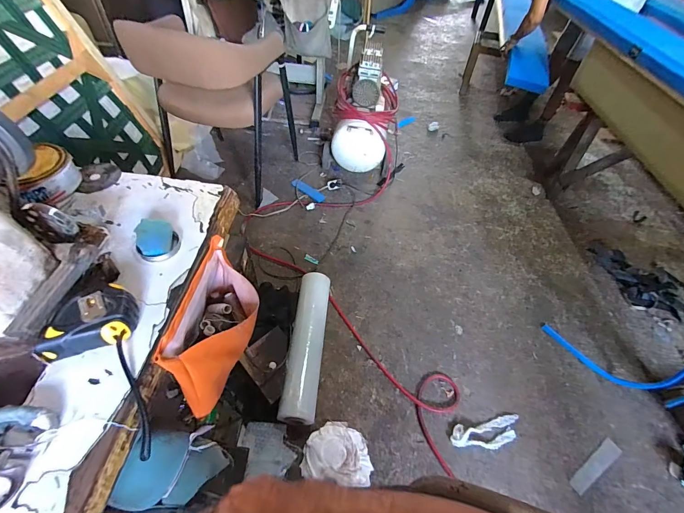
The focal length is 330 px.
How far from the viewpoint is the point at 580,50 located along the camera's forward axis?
1.715m

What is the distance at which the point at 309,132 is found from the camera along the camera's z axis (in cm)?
210.9

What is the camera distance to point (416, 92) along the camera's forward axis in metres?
2.612

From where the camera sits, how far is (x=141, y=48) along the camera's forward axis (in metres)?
1.188

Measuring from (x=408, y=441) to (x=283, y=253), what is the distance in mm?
869

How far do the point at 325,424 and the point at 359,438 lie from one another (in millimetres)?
113

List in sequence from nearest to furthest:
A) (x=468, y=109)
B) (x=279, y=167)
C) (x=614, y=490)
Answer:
(x=614, y=490) → (x=279, y=167) → (x=468, y=109)

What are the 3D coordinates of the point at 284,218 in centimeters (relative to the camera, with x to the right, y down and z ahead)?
(-28.3, -19.0, 161.4)

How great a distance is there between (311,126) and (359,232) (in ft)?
3.171

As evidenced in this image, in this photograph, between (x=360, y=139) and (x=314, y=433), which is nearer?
(x=314, y=433)

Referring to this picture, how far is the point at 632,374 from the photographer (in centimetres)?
118.1

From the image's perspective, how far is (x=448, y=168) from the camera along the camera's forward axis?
77.88 inches

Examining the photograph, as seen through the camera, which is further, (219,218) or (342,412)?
(342,412)

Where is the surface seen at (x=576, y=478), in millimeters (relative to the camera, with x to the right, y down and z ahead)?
(682, 644, 971)

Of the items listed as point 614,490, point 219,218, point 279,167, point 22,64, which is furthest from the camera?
point 279,167

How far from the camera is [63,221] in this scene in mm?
420

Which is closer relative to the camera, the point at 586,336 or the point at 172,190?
the point at 172,190

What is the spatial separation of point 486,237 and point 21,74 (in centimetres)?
193.4

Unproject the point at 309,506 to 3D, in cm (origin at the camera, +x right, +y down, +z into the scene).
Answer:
(-3.5, 27.1, 36.0)

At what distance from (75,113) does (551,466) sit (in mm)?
2081

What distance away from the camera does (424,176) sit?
1905mm

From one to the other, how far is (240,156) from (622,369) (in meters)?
2.104

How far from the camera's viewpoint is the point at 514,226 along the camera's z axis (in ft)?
5.400
